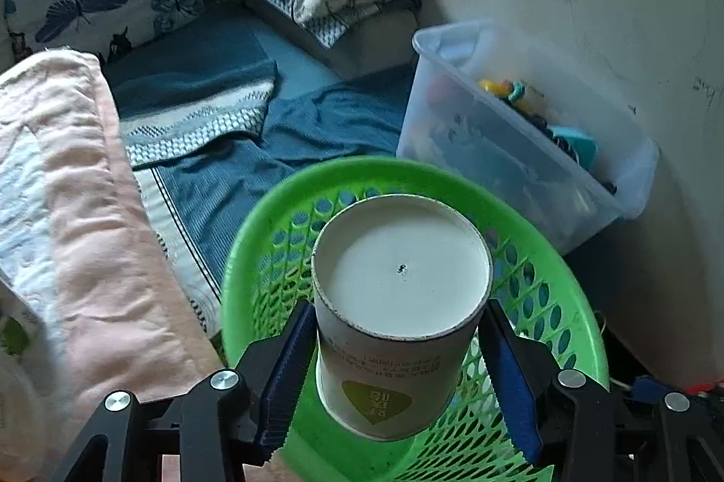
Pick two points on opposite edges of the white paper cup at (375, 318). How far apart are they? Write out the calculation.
Actual size ≈ 4.6 cm
Edges: (316, 321), (482, 314)
Size in pixels = √((482 − 316)² + (321 − 314)²) = 166 px
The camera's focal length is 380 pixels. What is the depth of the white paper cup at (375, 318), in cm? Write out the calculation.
Distance from the camera = focal length × actual size / size in pixels = 380 × 4.6 / 166 = 10.5 cm
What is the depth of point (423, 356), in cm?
9.6
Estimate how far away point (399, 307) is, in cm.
9.7
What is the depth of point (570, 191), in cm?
51.2
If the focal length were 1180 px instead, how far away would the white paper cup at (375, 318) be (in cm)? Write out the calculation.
Distance from the camera = focal length × actual size / size in pixels = 1180 × 4.6 / 166 = 32.7 cm
